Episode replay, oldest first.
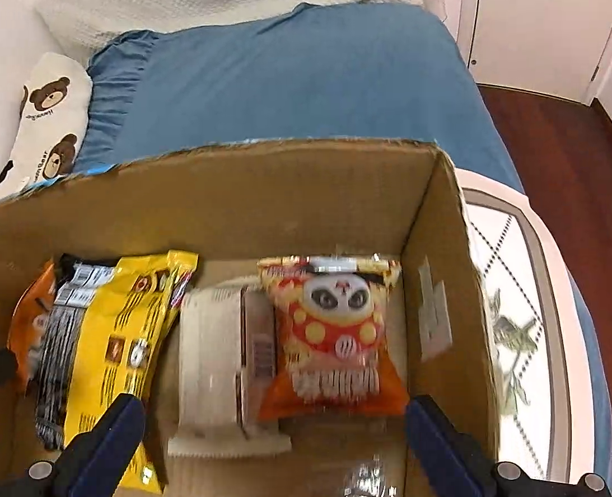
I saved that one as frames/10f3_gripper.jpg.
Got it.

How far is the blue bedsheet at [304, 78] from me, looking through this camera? roughly 81.6 centimetres
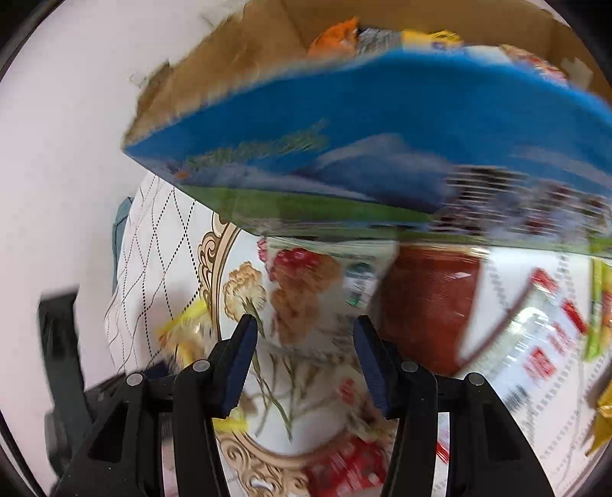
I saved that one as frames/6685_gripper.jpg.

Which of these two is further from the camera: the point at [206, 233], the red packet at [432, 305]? the point at [206, 233]
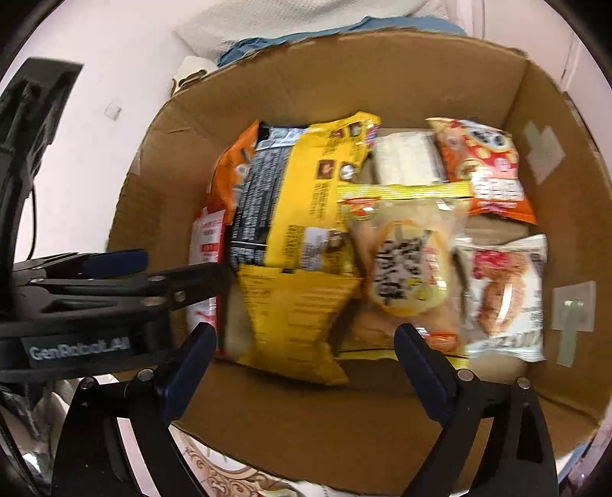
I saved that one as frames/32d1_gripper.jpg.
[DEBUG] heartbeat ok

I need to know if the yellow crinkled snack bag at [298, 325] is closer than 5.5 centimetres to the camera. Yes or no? no
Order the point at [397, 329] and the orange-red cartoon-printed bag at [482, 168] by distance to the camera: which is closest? the point at [397, 329]
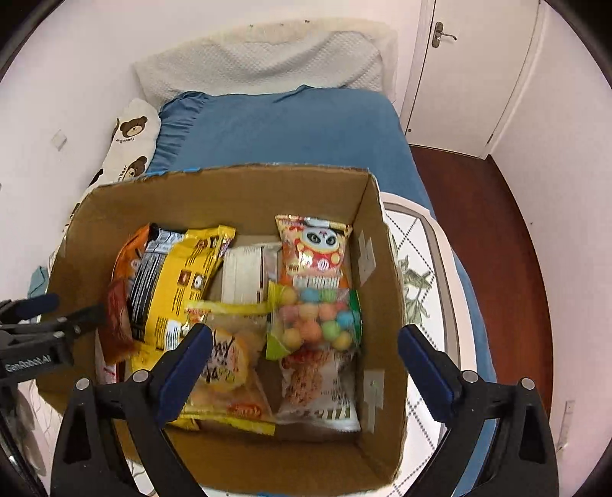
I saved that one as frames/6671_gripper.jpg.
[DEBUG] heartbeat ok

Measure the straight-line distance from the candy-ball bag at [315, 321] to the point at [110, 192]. roughly 26.2 centimetres
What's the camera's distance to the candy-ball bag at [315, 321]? roughly 19.6 centimetres
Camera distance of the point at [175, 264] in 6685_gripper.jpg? roughly 20.3 centimetres
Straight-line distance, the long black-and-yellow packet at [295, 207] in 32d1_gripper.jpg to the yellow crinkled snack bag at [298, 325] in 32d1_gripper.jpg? roughly 8.0 centimetres
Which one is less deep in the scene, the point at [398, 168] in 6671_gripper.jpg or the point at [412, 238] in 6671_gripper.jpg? the point at [412, 238] in 6671_gripper.jpg
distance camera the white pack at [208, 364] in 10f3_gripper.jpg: roughly 17.8 centimetres
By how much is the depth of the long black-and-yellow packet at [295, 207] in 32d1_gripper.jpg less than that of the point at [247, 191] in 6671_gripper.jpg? 4.9 centimetres
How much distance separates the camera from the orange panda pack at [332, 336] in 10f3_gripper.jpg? roughly 17.1 centimetres
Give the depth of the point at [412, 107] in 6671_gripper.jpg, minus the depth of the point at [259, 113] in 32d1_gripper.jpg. 97.1 centimetres
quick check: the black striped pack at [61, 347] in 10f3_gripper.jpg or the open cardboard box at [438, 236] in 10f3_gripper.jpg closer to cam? the open cardboard box
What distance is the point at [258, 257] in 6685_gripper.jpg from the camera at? roughly 16.7 centimetres
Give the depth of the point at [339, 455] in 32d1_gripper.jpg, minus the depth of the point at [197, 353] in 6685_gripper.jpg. -10.4 centimetres
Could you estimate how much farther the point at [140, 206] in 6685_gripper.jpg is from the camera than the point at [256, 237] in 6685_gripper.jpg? roughly 11.3 centimetres
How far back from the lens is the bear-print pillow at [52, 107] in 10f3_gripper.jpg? roughly 84.4 centimetres
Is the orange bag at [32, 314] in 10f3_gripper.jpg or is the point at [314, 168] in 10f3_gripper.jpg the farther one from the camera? the orange bag at [32, 314] in 10f3_gripper.jpg
